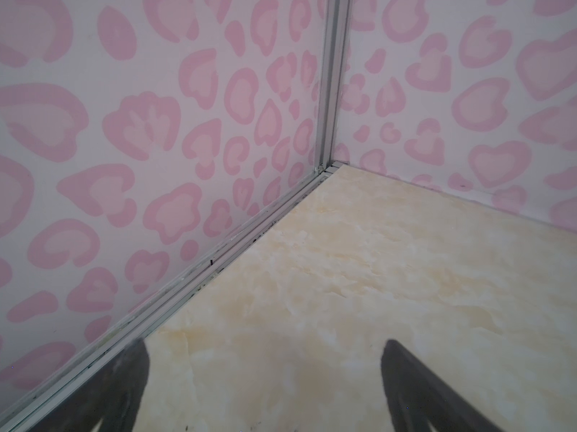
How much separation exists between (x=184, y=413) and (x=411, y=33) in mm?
565

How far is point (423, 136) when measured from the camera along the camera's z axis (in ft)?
1.55

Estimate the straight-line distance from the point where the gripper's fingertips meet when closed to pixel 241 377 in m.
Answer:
0.17

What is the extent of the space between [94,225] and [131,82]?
0.15 meters

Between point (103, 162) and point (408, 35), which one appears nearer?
point (103, 162)

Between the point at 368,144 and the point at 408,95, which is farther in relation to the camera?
the point at 368,144

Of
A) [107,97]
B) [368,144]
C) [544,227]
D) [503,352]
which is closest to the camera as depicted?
[107,97]

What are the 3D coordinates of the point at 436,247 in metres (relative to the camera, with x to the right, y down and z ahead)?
(0.203, 0.041, 0.364)

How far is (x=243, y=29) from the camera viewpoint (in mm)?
314

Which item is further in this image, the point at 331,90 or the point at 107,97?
the point at 331,90

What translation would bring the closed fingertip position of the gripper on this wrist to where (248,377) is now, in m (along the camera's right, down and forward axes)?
(-0.028, 0.094, 0.135)

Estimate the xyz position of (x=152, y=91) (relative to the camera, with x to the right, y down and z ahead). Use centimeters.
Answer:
(-14.9, -12.6, 24.8)

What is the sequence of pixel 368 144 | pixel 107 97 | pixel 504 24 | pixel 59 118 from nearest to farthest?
pixel 59 118 < pixel 107 97 < pixel 504 24 < pixel 368 144

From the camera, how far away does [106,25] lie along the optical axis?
0.648 ft

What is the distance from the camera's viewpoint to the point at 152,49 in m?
0.23

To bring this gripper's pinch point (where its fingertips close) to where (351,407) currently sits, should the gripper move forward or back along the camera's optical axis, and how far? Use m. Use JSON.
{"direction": "forward", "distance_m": 0.123}

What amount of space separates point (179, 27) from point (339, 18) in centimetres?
30.5

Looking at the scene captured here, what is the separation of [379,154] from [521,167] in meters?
0.21

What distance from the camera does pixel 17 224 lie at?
191 millimetres

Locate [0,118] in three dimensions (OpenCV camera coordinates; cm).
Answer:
(-22.3, -7.1, 16.2)

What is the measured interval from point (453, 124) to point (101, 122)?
1.679ft

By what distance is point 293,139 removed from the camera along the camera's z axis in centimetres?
49.4

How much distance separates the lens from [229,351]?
245 millimetres

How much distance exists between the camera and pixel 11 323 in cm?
21.0

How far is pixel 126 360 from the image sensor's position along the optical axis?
7.5 cm

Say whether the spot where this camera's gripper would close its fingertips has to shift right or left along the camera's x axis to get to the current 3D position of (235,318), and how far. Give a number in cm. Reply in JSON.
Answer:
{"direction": "left", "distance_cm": 5.0}

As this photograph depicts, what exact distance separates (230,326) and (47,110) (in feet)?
0.84
